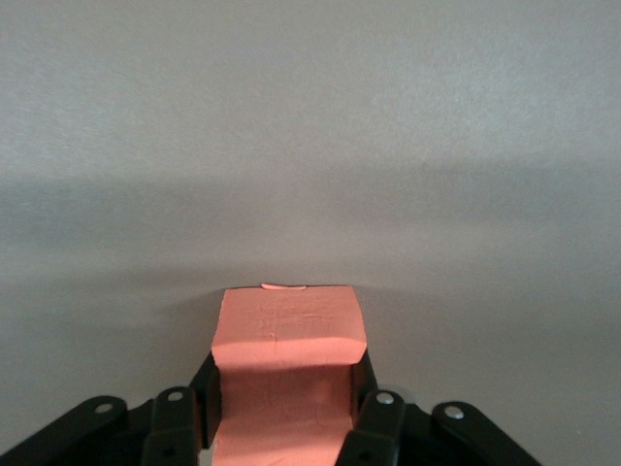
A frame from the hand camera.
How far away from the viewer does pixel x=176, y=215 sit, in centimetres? 17.7 centimetres
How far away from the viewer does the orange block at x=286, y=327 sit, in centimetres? 14.7 centimetres
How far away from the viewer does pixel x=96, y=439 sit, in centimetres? 9.7 centimetres
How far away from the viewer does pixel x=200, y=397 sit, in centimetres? 12.2 centimetres
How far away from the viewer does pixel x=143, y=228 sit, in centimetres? 17.7 centimetres
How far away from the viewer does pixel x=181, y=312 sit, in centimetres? 18.7 centimetres
